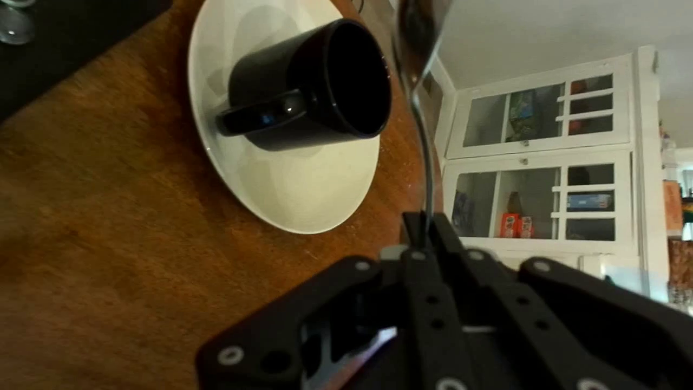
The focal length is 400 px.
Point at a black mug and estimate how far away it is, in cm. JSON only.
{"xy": [308, 86], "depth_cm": 25.2}
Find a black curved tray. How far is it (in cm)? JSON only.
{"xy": [64, 48], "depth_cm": 20.5}
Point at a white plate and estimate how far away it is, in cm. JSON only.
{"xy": [303, 195], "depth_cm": 35.4}
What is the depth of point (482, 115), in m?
2.338
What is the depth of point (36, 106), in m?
0.213
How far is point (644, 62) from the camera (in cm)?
183.6
